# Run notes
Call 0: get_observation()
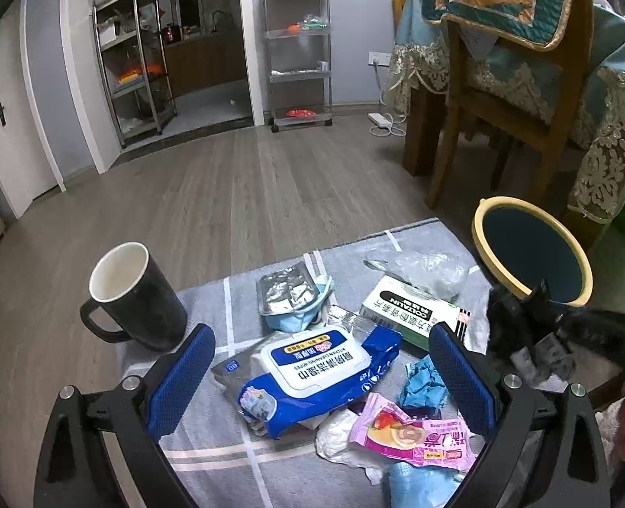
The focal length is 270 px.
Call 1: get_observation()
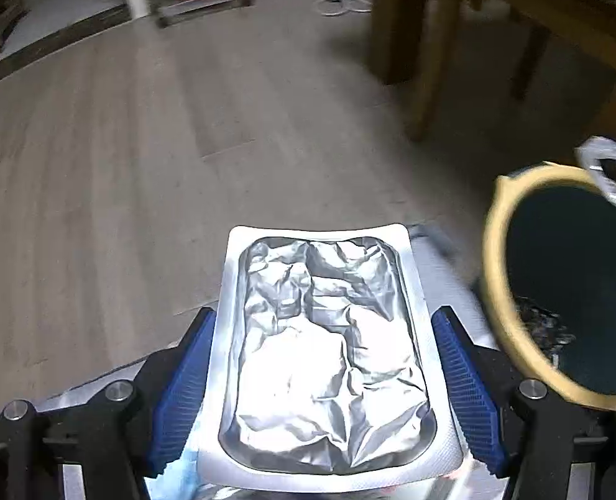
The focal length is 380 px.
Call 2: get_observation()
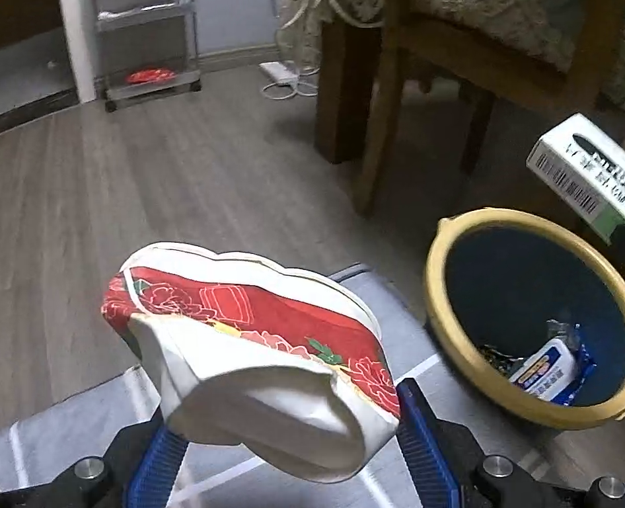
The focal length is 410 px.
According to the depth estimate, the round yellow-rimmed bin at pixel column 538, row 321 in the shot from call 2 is 47.7 cm from the camera.
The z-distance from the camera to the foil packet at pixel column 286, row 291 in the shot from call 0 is 29.3 cm.
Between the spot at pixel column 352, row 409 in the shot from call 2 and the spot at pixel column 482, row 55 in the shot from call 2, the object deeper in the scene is the spot at pixel column 482, row 55 in the shot from call 2.
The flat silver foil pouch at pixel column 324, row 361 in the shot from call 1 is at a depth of 10.7 cm.
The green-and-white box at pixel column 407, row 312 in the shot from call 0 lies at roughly 26.9 cm from the camera.
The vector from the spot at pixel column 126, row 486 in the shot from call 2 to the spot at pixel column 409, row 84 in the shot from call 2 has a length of 164.1 cm.
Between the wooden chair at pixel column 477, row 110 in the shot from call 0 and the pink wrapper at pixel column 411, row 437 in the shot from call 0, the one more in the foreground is the pink wrapper.
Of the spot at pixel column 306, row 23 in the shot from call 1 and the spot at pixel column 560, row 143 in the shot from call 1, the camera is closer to the spot at pixel column 560, row 143 in the shot from call 1.
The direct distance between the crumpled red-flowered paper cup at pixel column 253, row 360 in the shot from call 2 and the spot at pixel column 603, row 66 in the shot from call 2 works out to 48.4 cm.
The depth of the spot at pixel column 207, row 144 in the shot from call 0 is 132.7 cm.
